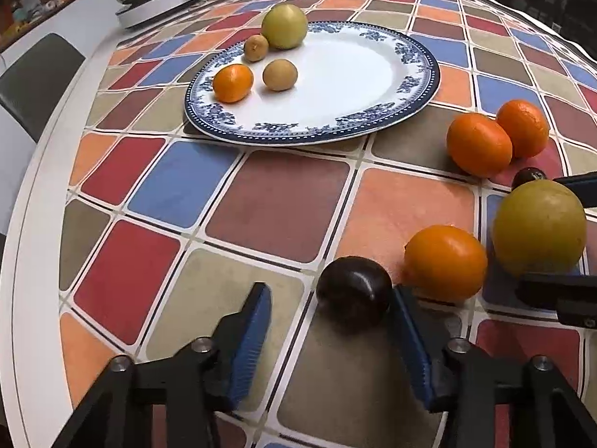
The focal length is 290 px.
**Question:** If the induction cooker slid into the dark plum, which way would the dark plum get knocked from the camera's view, right or left?
**Answer:** right

**Question:** Suppose wrapping paper unrolled sideways across the frame reached the induction cooker first and the dark plum second. Which edge, right or left, did it start at?
**Answer:** left

**Question:** If a grayscale depth render shows close things white and distant things black, which would be whiter, the induction cooker or the dark plum?
**Answer:** the dark plum

**Question:** Does reaching the dark plum with the camera take a longer move than reaching the induction cooker?
**Answer:** no

